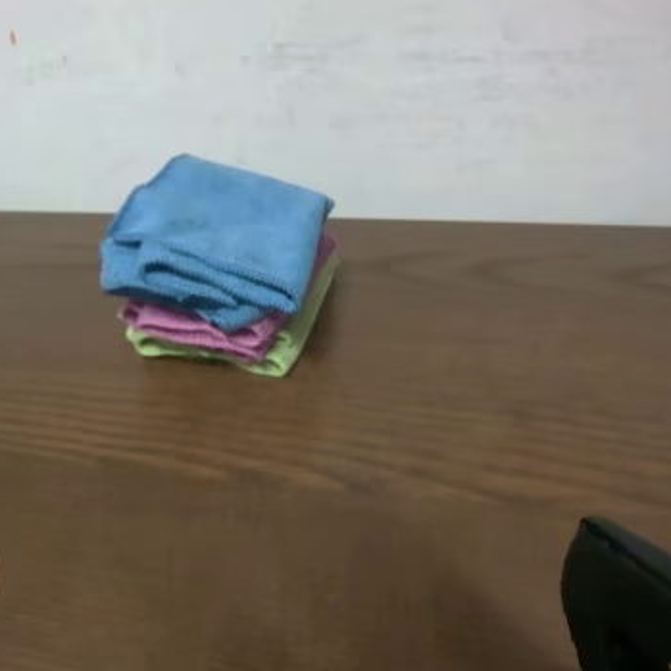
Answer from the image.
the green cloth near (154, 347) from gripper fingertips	0.340 m
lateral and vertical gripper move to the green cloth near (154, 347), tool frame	left 0.080 m, then down 0.128 m
